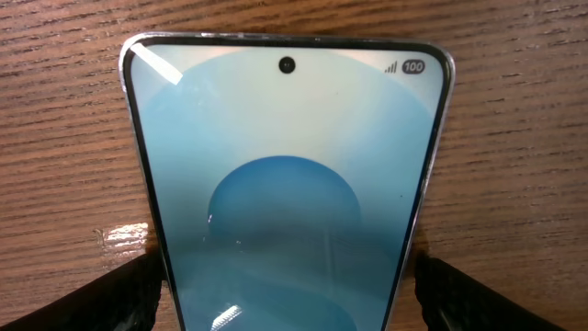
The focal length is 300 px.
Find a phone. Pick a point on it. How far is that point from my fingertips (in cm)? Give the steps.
Where the fingertips would meet: pixel (291, 272), depth ≈ 9.5 cm
Phone: pixel (287, 122), depth ≈ 6.8 cm
Forward = object depth − fingertip depth = 6.8 − 9.5 = -2.7 cm
Right of the fingertips ≈ -0.1 cm
Down from the fingertips ≈ -4.4 cm
Straight-line distance = √(forward² + right² + down²) = √((-2.7)² + (-0.1)² + (-4.4)²) = 5.2 cm
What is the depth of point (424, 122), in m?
0.073
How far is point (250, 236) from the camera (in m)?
0.083
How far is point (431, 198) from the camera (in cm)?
9.0
